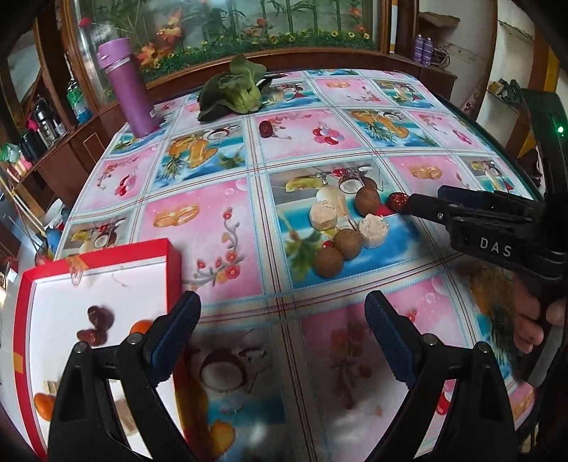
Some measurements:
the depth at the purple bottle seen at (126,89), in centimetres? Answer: Looks like 25.0 cm.
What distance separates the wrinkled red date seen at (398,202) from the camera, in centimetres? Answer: Approximately 17.6 cm.
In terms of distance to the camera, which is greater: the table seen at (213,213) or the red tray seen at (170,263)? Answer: Looks like the table.
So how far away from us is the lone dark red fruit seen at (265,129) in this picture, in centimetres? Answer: Roughly 26.0 cm.
